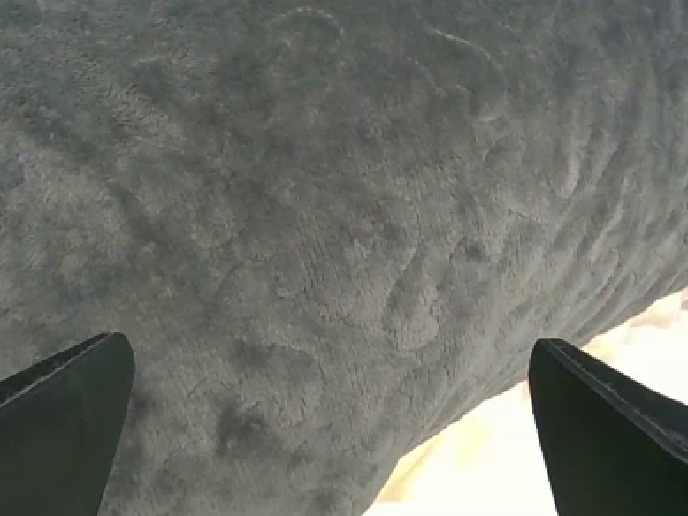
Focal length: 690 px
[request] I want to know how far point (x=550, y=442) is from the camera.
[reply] About 0.134 meters.
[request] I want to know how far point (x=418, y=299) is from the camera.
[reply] About 0.244 meters.
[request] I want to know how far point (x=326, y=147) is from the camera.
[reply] About 0.222 meters.
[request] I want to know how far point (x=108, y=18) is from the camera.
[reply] About 0.205 meters.
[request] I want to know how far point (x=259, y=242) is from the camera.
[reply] About 0.216 meters.
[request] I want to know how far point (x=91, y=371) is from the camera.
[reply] About 0.130 meters.
